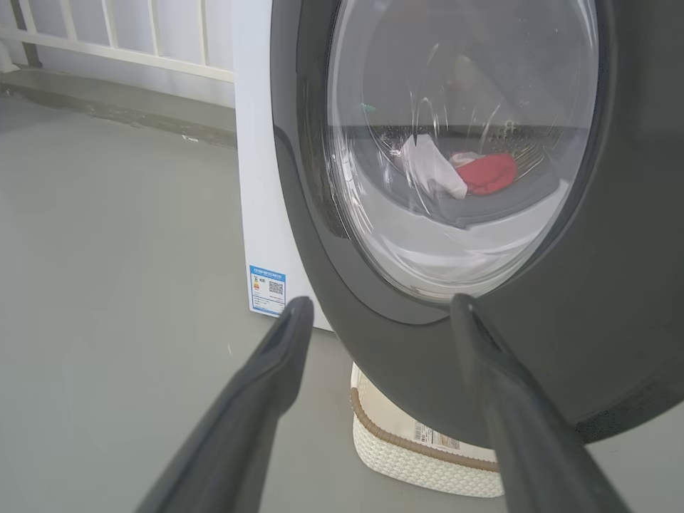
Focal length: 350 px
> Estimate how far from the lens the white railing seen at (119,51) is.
111.8 cm from the camera.
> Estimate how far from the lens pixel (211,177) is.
109.9 cm from the camera.
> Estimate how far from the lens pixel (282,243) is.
57.4 cm from the camera.
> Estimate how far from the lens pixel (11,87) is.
123.7 cm from the camera.
